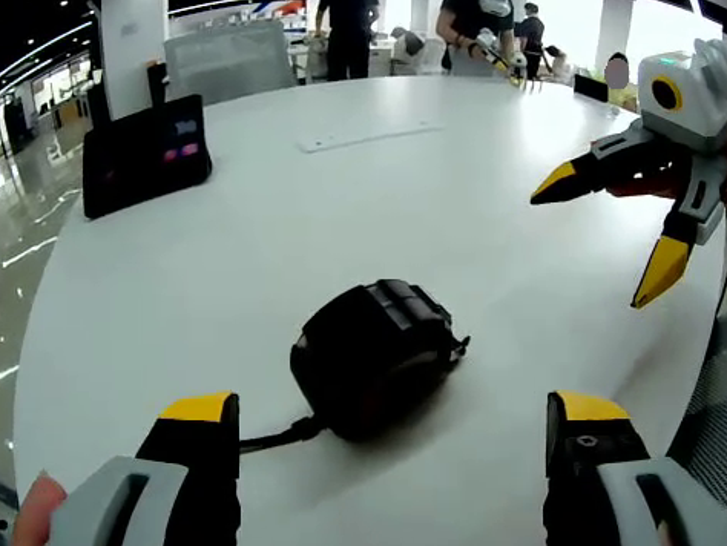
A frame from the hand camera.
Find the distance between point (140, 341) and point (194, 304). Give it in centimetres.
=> 6.3 cm
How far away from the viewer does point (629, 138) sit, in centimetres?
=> 16.6 cm
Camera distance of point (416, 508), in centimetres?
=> 14.6 cm
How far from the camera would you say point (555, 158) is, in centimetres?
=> 50.3 cm
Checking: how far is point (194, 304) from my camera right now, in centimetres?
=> 26.3 cm
